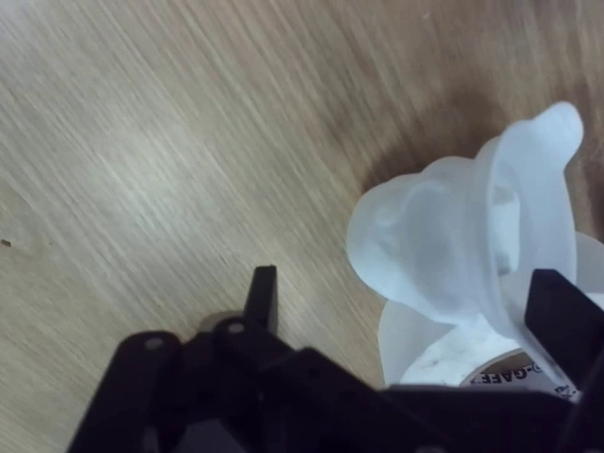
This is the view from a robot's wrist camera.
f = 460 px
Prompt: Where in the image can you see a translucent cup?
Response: [414, 246]

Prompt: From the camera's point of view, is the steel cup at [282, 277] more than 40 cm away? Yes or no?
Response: There isn't a steel cup in this view.

